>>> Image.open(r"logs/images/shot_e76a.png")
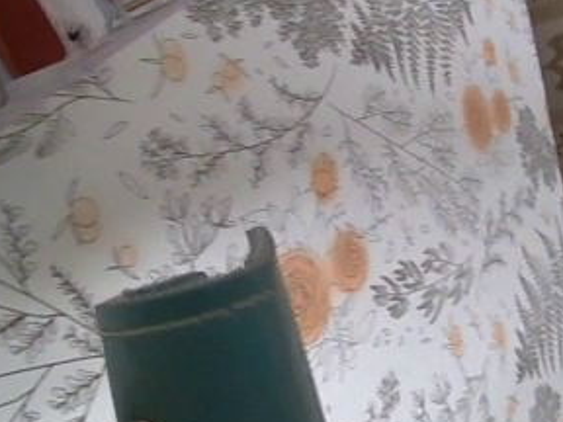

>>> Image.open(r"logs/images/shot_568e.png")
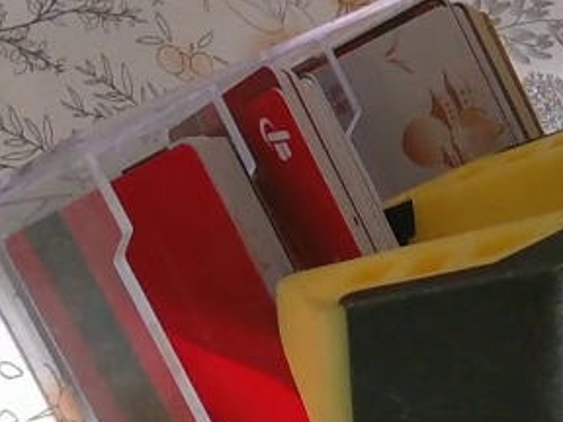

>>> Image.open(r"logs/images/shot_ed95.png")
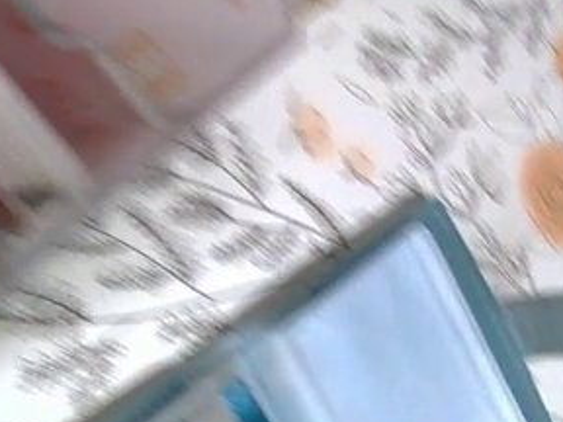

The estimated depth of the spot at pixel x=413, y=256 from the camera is 0.231 meters.
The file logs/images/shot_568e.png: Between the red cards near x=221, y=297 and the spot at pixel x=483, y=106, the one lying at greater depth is the spot at pixel x=483, y=106.
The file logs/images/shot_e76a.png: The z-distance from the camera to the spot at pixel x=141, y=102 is 0.251 meters.
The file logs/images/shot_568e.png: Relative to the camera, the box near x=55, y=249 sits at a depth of 0.173 meters.
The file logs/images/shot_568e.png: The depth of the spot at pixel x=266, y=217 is 0.162 meters.
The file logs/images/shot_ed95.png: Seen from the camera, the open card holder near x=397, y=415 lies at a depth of 0.217 meters.
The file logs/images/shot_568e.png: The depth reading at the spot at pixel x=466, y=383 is 0.107 meters.
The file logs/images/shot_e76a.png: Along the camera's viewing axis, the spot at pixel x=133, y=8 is 0.178 meters out.
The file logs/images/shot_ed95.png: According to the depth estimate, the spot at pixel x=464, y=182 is 0.250 meters from the camera.
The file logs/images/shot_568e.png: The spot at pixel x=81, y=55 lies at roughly 0.214 meters from the camera.
